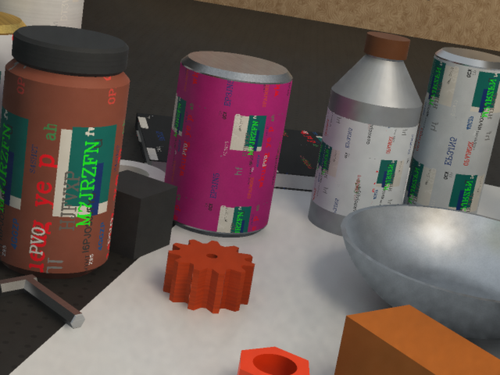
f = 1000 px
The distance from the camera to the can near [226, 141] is 25.0 inches.
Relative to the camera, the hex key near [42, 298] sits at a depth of 20.4 inches.
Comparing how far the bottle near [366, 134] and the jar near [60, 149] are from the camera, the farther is the bottle.
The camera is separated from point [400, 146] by 26.9 inches.
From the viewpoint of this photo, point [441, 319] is 21.3 inches away.
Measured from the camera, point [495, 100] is 26.9 inches away.
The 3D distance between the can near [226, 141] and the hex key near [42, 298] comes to 6.8 inches.
